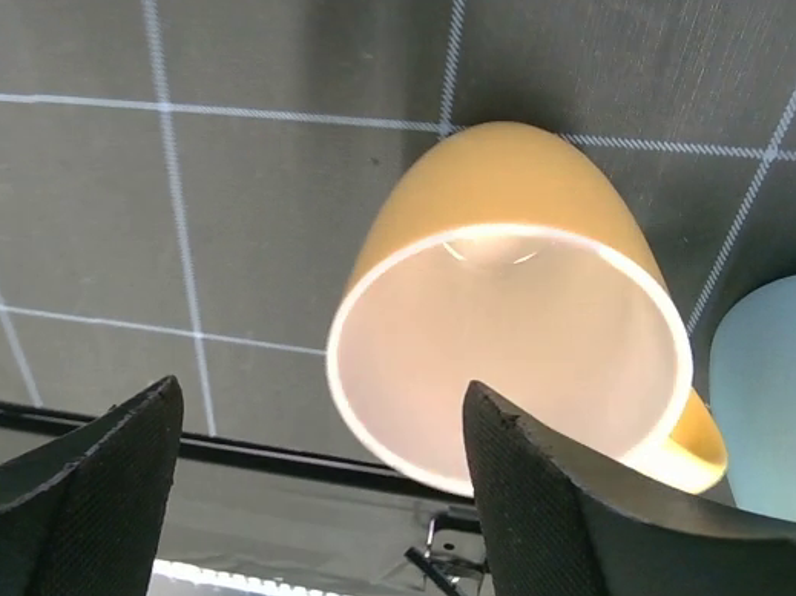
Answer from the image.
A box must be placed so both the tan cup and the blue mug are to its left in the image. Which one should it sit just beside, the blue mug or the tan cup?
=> The blue mug
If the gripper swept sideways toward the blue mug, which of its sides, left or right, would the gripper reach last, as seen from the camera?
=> Right
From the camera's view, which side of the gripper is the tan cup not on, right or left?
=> Left
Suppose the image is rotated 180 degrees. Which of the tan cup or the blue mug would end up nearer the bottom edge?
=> The tan cup
